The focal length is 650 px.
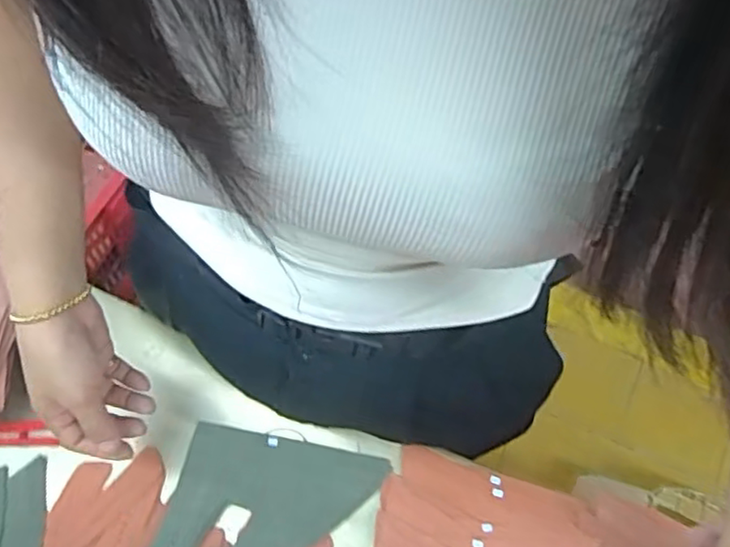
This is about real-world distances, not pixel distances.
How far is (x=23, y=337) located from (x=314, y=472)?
0.827 feet

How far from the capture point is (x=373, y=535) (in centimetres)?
51.8

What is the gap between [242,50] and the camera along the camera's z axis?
0.645 feet

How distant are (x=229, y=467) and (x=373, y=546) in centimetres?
14.0

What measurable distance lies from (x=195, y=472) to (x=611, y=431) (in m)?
1.002

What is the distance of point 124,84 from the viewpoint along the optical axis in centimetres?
17.0

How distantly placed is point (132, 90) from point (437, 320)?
240 millimetres

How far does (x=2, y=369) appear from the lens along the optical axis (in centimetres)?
52.9

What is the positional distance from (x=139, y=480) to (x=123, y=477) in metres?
0.014

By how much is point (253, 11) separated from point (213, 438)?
0.439 meters

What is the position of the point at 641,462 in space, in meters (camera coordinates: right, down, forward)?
(0.531, 0.369, 1.238)

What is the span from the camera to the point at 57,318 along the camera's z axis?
0.418 m

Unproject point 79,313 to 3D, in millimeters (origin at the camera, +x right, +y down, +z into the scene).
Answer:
(-193, 29, 434)

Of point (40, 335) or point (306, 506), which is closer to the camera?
point (40, 335)

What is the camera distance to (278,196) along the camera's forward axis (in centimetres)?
22.3

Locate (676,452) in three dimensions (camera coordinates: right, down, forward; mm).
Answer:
(588, 345, 1222)

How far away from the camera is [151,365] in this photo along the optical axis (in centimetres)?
59.4

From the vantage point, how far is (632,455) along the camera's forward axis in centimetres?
125.2

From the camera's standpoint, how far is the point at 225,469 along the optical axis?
54.4cm
